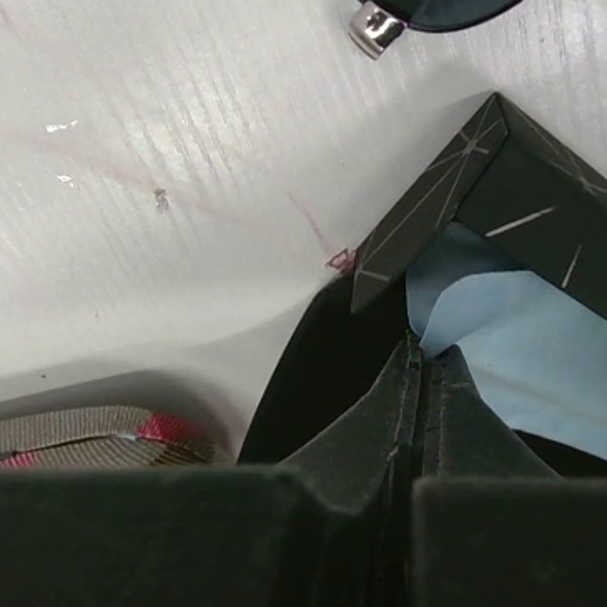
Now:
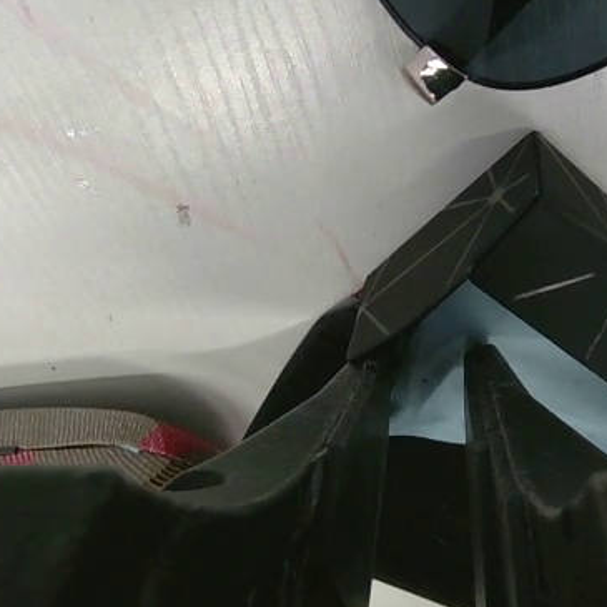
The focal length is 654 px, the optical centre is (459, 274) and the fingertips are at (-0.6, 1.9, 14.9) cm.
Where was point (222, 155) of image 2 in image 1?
[193, 136]
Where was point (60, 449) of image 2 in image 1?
[58, 446]
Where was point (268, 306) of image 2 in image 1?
[249, 286]
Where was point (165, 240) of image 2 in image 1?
[145, 228]
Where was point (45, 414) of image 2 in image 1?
[40, 419]
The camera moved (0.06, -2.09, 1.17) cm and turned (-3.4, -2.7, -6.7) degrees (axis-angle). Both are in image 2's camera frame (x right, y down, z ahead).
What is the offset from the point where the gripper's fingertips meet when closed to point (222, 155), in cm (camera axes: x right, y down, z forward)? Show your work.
Match in image 1: (193, 136)
Lens distortion: small
Corrected for the turn = (193, 136) rotated by (3.4, 2.7, 6.7) degrees = (244, 69)
Parallax in y = 69 - 155 = -86 px
Pixels from centre = 69 - 274 = -205 px
Depth = (focal length * move down - pixels from centre * move ahead) / parallax = (654 * (-2.09) - (-205) * 1.17) / (-86) = (-1366.86 - (-239.85)) / (-86) = -1127.01 / (-86) = 13.1 cm
Right of the camera = (x - centre x) * depth / focal length = (222 - 459) * 13.1 / 654 = -4.7 cm
Down from the camera = (y - centre y) * depth / focal length = (155 - 274) * 13.1 / 654 = -2.4 cm
From the fingertips = (right, down, depth) - fingertips = (-4.7, -2.4, 13.1) - (-0.6, 1.9, 14.9) = (-4.1, -4.3, -1.8) cm
Would the fingertips close on that exact spot? no
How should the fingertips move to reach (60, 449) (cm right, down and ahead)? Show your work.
Match in image 1: (58, 446)
Lens distortion: small
Corrected for the turn = (58, 446) rotated by (3.4, 2.7, 6.7) degrees = (89, 357)
Parallax in y = 357 - 449 = -92 px
Pixels from centre = 357 - 274 = 83 px
Depth = (focal length * move down - pixels from centre * move ahead) / parallax = (654 * (-2.09) - 83 * 1.17) / (-92) = (-1366.86 - 97.11) / (-92) = -1463.97 / (-92) = 15.9 cm
Right of the camera: about -9.8 cm
Down from the camera: about 4.4 cm
From the fingertips = (right, down, depth) - fingertips = (-9.8, 4.4, 15.9) - (-0.6, 1.9, 14.9) = (-9.2, 2.5, 1.0) cm
Would the fingertips close on that exact spot? no
